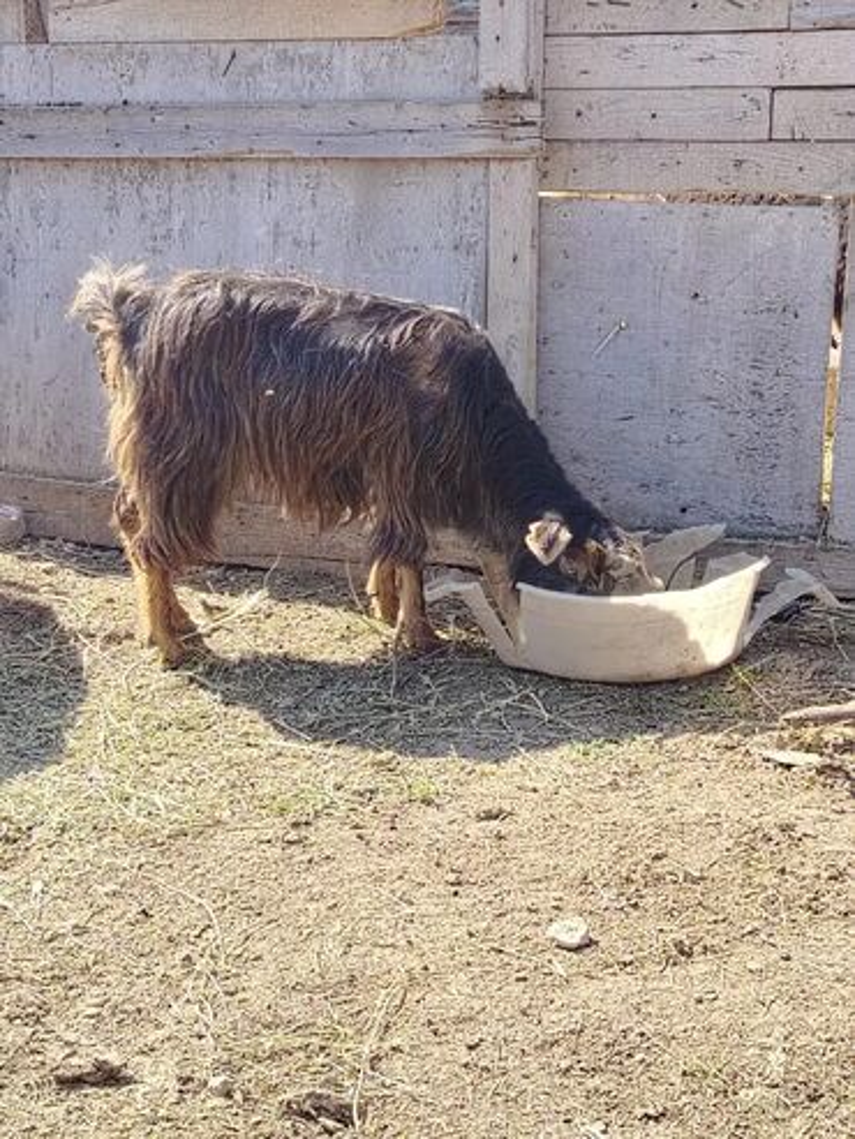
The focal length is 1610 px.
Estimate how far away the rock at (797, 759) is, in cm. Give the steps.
Opposite edges: (760, 755), (827, 763)
Physical size ≈ 20.5 cm
Size in pixels = √((827 - 760)² + (763 - 755)²) = 67 px
Distance = focal length · physical size / size in pixels = 1610 · 20.5 / 67 = 492.6 cm
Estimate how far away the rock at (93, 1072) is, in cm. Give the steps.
Opposite edges: (53, 1077), (130, 1074)
Physical size ≈ 15.7 cm
Size in pixels = √((130 - 53)² + (1077 - 1074)²) = 77 px
Distance = focal length · physical size / size in pixels = 1610 · 15.7 / 77 = 328.3 cm
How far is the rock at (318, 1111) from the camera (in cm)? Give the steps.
Opposite edges: (284, 1101), (354, 1123)
Physical size ≈ 14.5 cm
Size in pixels = √((354 - 284)² + (1123 - 1101)²) = 73 px
Distance = focal length · physical size / size in pixels = 1610 · 14.5 / 73 = 319.8 cm
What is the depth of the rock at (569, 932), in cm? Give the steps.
Opposite edges: (546, 934), (591, 934)
Physical size ≈ 10.5 cm
Size in pixels = 591 - 546 = 45 px
Distance = focal length · physical size / size in pixels = 1610 · 10.5 / 45 = 375.7 cm
